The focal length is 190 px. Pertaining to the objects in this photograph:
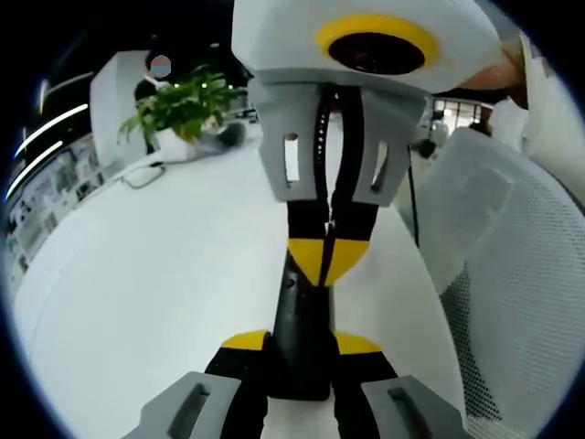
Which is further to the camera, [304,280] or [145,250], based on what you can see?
[145,250]

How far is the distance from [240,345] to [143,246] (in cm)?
22.2

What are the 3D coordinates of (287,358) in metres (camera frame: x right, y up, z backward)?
(-0.009, -0.073, -0.100)

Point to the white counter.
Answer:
(137, 274)

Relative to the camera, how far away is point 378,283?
15.8cm

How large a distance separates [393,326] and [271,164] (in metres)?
0.139

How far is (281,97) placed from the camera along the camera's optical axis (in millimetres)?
69

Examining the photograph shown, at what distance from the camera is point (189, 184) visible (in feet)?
1.154

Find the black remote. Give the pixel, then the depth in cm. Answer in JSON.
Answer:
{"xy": [302, 329], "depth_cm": 11.6}

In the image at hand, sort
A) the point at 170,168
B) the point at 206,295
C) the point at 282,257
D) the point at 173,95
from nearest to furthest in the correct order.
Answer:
the point at 206,295 → the point at 282,257 → the point at 173,95 → the point at 170,168

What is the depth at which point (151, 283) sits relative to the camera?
0.153 meters

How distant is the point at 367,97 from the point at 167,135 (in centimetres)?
66.8

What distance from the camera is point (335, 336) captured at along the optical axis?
93 millimetres

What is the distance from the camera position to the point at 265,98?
0.069 metres

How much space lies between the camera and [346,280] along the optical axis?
0.535ft

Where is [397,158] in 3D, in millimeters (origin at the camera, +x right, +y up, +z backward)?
(48, 39, -83)

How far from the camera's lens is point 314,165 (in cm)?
8.9

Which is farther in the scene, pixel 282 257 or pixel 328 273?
pixel 282 257

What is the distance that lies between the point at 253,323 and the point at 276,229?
11.7 cm
